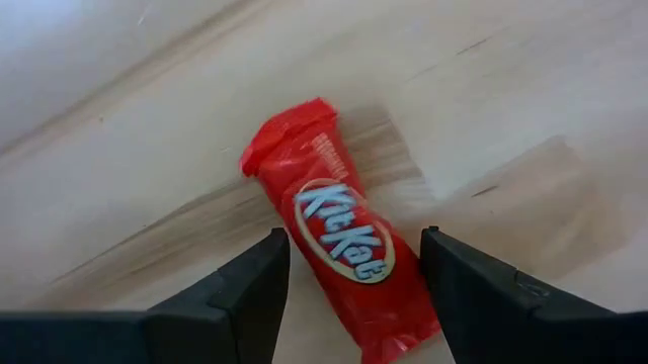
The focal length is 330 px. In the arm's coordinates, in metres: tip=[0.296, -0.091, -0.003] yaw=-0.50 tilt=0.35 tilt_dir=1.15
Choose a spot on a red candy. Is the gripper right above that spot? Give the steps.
Red candy: pixel (362, 261)
Where the gripper would land: (357, 242)
Error right in the picture ≈ 0.001 m
Error up in the picture ≈ -0.004 m
Picture right, in the arm's axes = (cos(yaw), sin(yaw)) = (cos(-0.50), sin(-0.50)) = (0.878, -0.479)
Picture up, in the arm's axes = (-sin(yaw), cos(yaw)) = (0.479, 0.878)
Move = error right × picture right + error up × picture up = 0.001 × (0.878, -0.479) + (-0.004) × (0.479, 0.878) = (-0.001, -0.004) m
Goal = tip + move = (0.296, -0.091) + (-0.001, -0.004) = (0.295, -0.095) m
Distance to move = √((-0.001)² + (-0.004)²) = 0.004 m
Lined up (within 0.02 m)? 0.004 < 0.02, so yes
